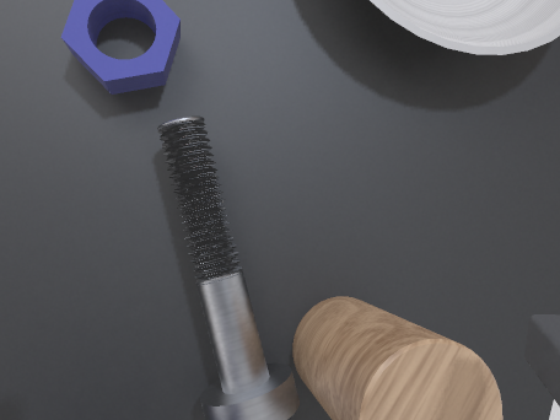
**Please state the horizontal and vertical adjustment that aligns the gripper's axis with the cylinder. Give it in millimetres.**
right: 31, down: 23

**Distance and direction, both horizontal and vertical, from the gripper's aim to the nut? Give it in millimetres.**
left: 54, up: 70

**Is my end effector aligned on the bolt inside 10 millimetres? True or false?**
False

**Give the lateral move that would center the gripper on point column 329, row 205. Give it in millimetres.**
right: 18

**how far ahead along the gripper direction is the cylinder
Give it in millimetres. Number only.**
11

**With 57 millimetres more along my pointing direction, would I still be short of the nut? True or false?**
True

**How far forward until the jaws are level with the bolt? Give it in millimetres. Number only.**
53

